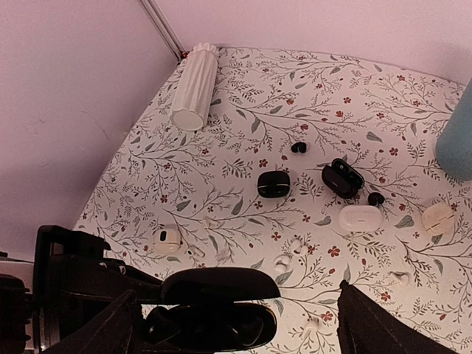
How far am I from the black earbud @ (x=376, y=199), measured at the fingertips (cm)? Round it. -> Measured from the fingertips, the black earbud @ (x=376, y=199) is 33 cm away.
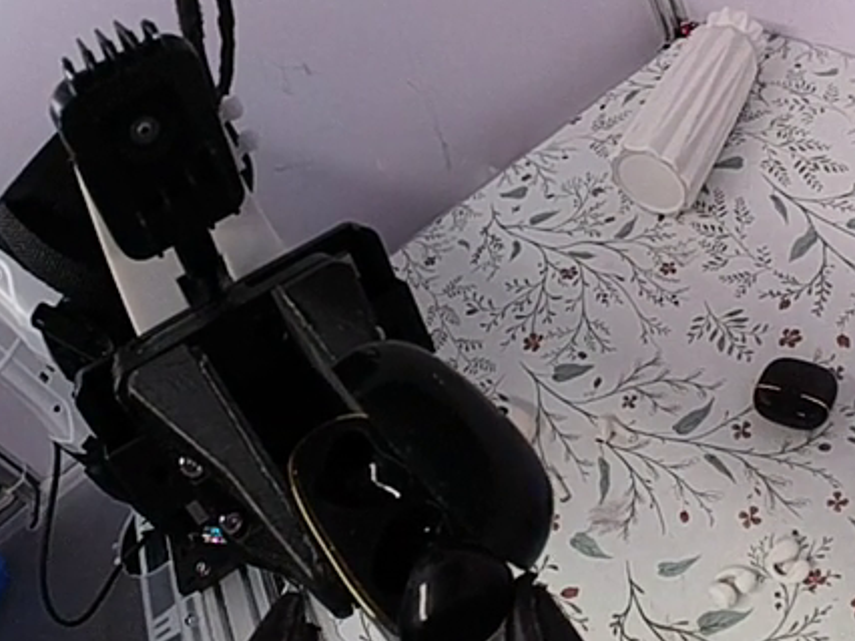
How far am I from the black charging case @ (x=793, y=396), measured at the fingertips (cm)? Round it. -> Measured from the fingertips, the black charging case @ (x=793, y=396) is 37 cm away.
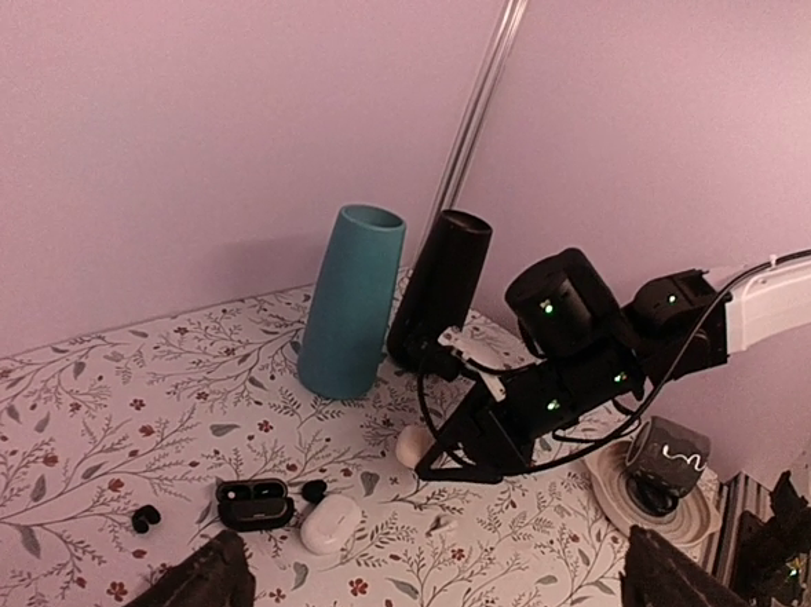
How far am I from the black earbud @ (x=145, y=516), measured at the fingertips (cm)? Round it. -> Measured from the fingertips, the black earbud @ (x=145, y=516) is 35 cm away.
